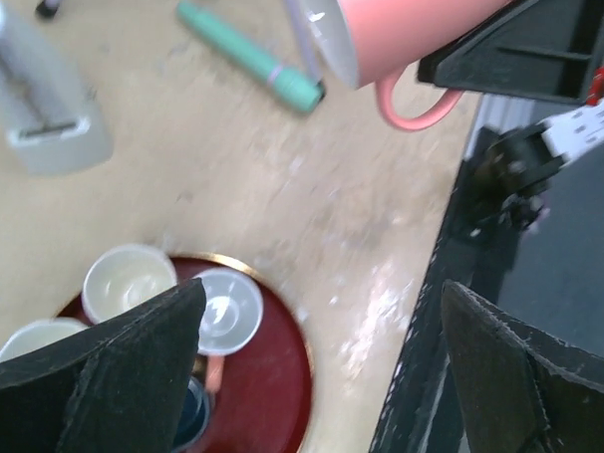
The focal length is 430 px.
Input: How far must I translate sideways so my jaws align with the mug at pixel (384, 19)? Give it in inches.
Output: right by 0.9 in
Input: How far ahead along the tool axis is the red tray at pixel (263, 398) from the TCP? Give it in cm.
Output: 9.4 cm
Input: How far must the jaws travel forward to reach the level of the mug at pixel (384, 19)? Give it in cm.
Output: 9.2 cm
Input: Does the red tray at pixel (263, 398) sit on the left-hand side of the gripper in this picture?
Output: yes
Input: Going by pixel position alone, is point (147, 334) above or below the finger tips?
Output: below
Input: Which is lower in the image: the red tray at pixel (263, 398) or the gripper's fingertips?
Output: the red tray at pixel (263, 398)
